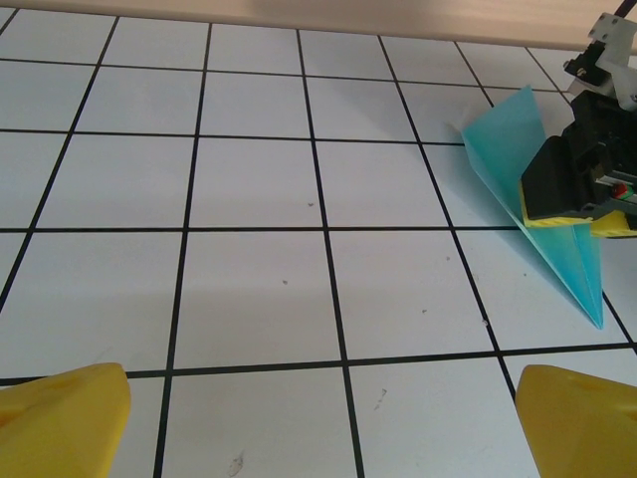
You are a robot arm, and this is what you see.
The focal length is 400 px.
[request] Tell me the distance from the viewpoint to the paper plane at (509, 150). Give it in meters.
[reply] 0.339 meters.
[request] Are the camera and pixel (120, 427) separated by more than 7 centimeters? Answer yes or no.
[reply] Yes.
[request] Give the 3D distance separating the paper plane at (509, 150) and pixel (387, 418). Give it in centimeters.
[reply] 25.0 centimeters.
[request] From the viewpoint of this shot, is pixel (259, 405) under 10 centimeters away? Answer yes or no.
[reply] No.
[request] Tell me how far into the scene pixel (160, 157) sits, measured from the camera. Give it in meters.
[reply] 0.312 meters.
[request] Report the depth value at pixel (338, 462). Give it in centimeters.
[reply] 20.0 centimeters.
